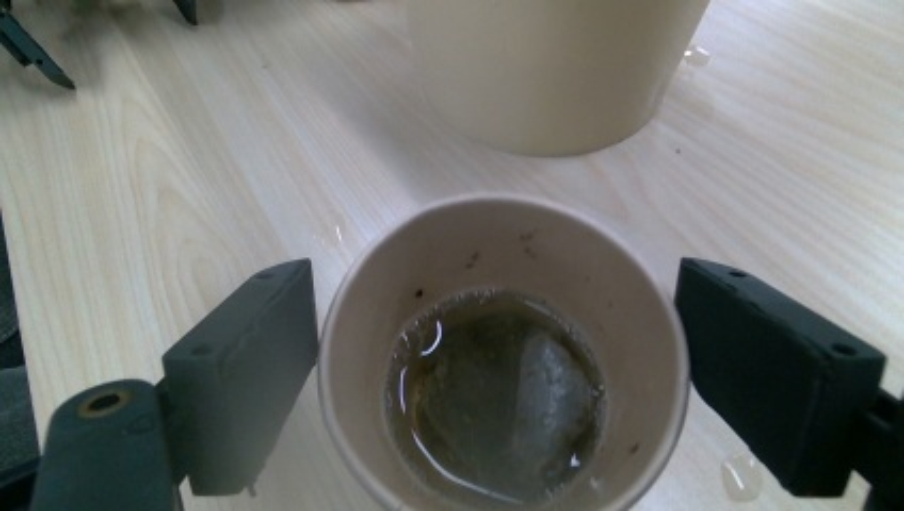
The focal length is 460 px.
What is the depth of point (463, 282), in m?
0.134
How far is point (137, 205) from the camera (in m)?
0.224
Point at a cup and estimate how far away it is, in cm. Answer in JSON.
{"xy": [546, 71], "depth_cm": 18.3}
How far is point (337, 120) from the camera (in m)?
0.247
